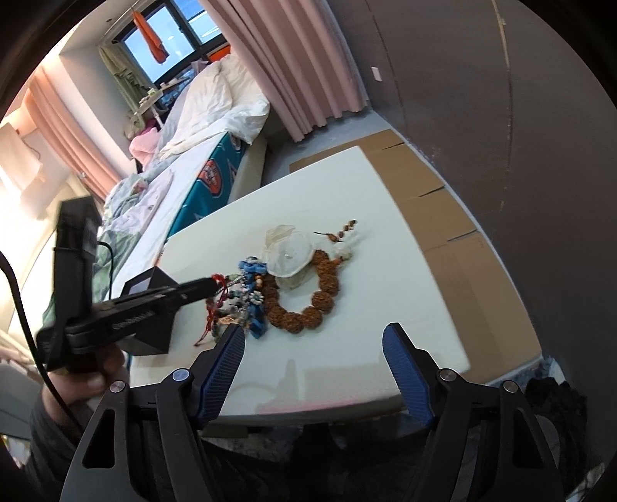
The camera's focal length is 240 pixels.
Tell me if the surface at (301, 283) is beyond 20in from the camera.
No

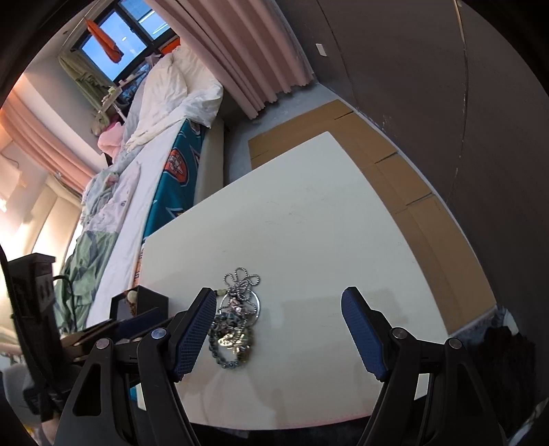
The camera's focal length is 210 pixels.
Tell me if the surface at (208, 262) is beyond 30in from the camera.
No

